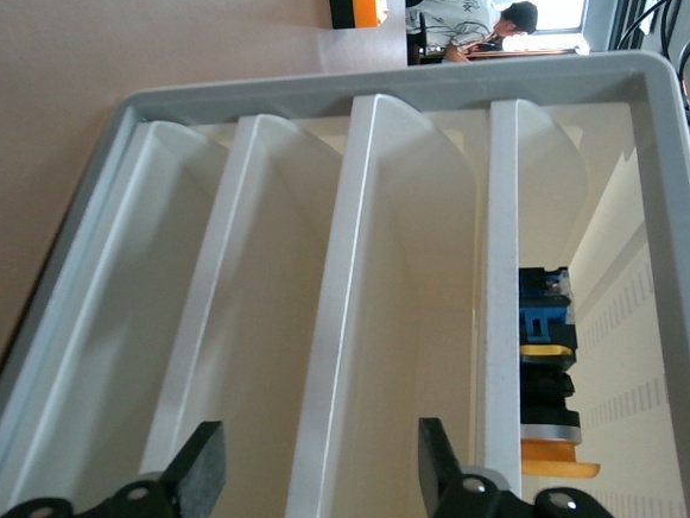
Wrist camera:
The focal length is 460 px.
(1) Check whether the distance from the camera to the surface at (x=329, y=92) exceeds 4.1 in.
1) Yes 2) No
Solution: 1
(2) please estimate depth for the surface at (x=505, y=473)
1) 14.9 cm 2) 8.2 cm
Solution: 1
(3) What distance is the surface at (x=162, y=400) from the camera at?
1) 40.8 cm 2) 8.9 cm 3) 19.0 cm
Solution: 3
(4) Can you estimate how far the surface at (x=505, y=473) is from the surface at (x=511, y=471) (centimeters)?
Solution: 0.2 cm
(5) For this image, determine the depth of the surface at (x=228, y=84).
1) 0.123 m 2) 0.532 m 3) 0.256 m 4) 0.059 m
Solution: 3
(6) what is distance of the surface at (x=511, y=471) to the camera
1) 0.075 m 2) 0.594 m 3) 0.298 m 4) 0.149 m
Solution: 4
